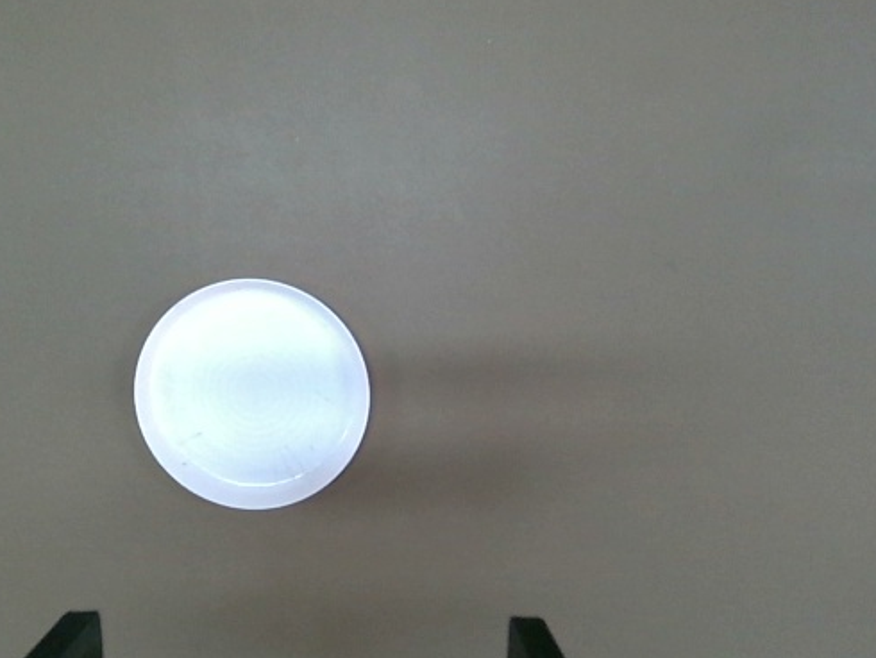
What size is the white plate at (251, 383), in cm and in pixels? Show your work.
True span ≈ 18.5 cm
Opposite edges: (134, 394), (369, 394)
Span in pixels = 369 − 134 = 235 px
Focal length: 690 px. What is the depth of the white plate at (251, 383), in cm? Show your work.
Distance from the camera = focal length × true span / span in pixels = 690 × 18.5 / 235 = 54.3 cm
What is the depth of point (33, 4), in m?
0.51
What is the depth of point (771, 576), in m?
0.58
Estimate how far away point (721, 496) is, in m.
0.57
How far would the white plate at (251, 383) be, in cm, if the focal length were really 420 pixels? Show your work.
Distance from the camera = focal length × true span / span in pixels = 420 × 18.5 / 235 = 33.1 cm
